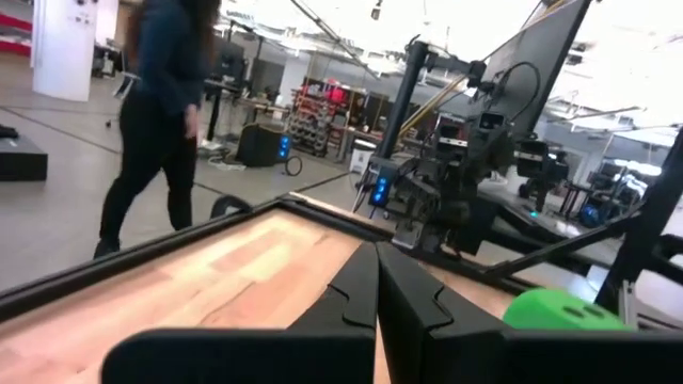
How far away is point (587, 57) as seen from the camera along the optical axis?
4580mm

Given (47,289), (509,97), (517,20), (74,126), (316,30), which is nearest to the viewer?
(47,289)

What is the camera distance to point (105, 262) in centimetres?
40.9

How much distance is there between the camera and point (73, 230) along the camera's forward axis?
2085mm

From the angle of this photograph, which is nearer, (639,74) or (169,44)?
(169,44)

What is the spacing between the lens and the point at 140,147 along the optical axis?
5.703 feet

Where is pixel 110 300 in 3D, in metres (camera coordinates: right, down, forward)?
(-0.256, 0.115, 0.374)

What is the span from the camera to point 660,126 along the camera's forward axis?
14.708 feet

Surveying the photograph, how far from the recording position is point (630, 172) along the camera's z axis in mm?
4501

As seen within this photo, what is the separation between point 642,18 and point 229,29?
218.09 inches

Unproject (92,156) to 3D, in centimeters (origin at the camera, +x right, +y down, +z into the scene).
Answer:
(-251.5, -39.1, 341.4)

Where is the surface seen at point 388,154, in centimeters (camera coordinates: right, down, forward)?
(15.5, -14.3, 120.1)

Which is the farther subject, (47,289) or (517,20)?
(517,20)

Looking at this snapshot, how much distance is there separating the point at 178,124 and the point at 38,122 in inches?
136.37

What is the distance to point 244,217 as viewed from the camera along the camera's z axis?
27.02 inches

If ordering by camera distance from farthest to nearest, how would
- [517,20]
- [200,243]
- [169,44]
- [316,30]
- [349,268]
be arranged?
1. [316,30]
2. [517,20]
3. [169,44]
4. [200,243]
5. [349,268]

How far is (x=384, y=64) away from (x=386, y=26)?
0.555 m

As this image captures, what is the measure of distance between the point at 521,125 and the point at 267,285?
810mm

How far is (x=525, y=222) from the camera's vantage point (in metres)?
1.029

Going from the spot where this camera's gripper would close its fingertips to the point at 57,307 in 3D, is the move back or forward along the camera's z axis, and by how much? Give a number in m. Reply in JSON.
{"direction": "forward", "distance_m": 0.233}

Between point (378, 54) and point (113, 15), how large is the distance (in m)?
4.139

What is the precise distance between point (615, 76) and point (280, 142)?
4.624m

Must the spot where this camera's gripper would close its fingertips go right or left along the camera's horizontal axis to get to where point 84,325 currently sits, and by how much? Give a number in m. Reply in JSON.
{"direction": "left", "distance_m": 0.262}

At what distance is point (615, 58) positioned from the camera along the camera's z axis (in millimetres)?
4476

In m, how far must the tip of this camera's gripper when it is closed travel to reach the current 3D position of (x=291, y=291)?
0.414

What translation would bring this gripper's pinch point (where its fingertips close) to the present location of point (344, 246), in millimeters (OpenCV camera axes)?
(-11, 87, 603)
